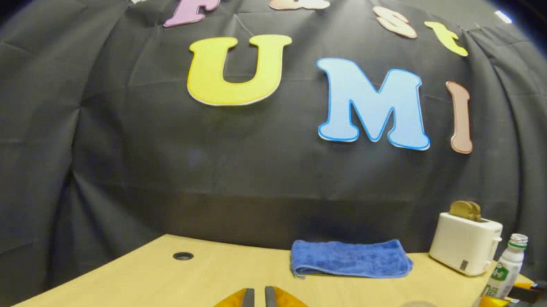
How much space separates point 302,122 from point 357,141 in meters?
0.184

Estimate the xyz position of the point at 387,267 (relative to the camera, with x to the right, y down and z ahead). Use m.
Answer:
(0.318, 0.326, 0.458)

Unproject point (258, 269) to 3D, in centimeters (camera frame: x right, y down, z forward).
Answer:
(-3.3, 32.6, 47.6)

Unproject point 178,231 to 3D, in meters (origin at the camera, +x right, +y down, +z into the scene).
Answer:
(-0.326, 0.296, 0.660)

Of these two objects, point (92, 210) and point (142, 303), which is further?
point (92, 210)

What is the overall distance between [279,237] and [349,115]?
49.4 cm

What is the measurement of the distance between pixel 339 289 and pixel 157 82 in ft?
2.906

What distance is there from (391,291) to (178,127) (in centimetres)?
78.5

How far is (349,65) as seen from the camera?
2.280ft

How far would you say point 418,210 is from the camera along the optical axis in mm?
604

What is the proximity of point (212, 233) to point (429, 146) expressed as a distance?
81.5cm

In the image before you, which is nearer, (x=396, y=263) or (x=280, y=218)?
(x=396, y=263)

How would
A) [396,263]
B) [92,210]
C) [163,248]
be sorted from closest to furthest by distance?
1. [396,263]
2. [163,248]
3. [92,210]

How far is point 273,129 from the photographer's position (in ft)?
2.181

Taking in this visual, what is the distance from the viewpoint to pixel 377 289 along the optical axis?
0.375 m

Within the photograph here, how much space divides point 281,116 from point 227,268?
0.513 metres

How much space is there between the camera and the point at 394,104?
654mm

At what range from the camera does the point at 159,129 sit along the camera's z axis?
0.643 meters

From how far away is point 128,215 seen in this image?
636 millimetres

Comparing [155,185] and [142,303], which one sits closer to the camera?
[142,303]

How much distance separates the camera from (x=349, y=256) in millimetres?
524

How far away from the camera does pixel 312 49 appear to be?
72.3 cm

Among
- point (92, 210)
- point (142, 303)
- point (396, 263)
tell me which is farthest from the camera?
point (92, 210)
